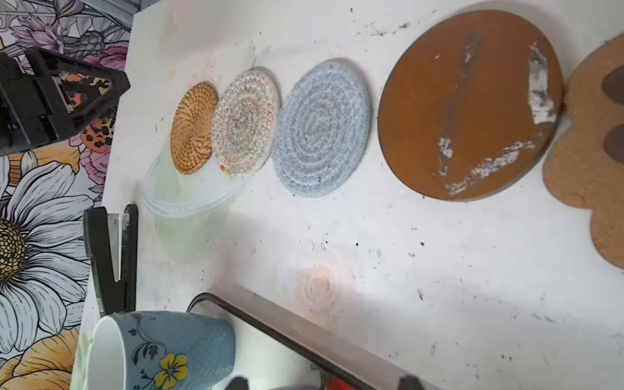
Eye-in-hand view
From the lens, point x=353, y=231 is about 26.4 centimetres away.
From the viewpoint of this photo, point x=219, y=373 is 31.9 centimetres away.
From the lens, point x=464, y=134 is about 20.5 centimetres away.
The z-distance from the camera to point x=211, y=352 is 31.0 centimetres.
